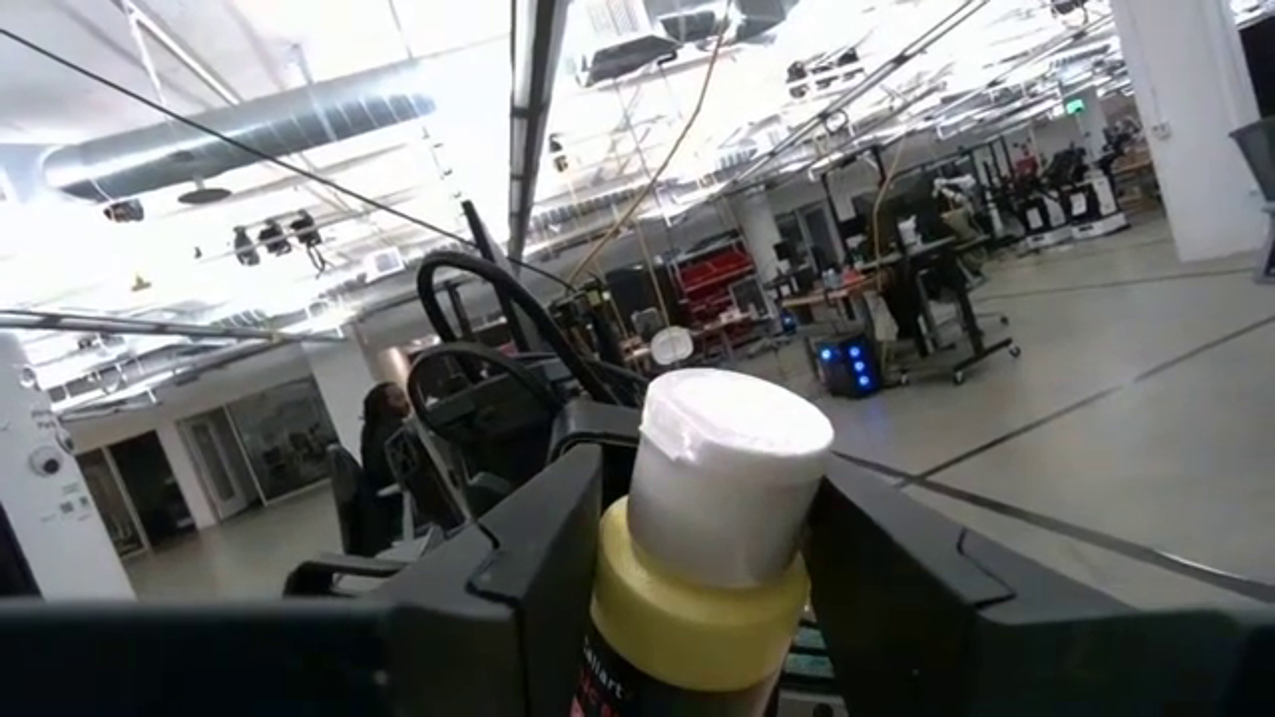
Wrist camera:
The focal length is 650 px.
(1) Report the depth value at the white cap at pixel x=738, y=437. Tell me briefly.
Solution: The depth of the white cap at pixel x=738, y=437 is 8.5 cm.
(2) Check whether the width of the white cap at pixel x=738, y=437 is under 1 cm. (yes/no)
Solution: no
